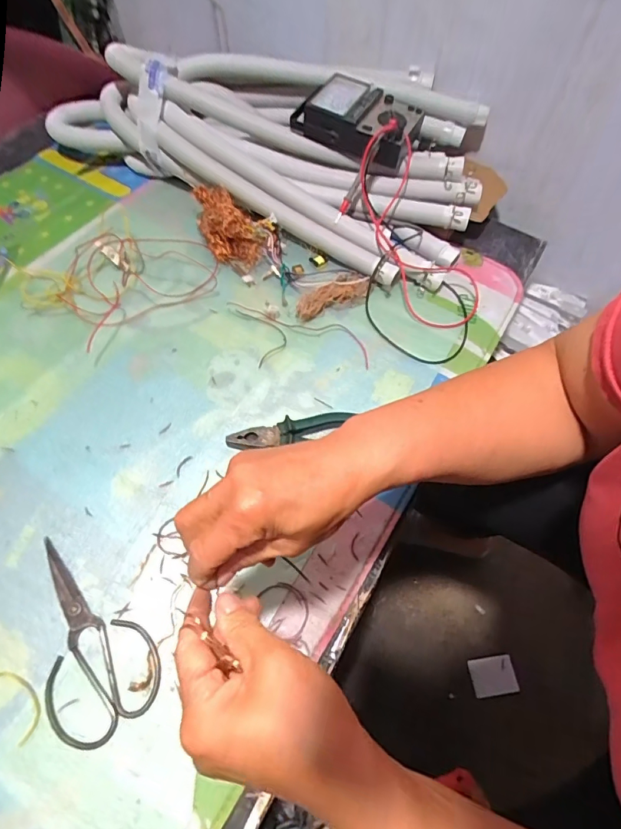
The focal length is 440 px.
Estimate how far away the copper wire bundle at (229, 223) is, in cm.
67.5
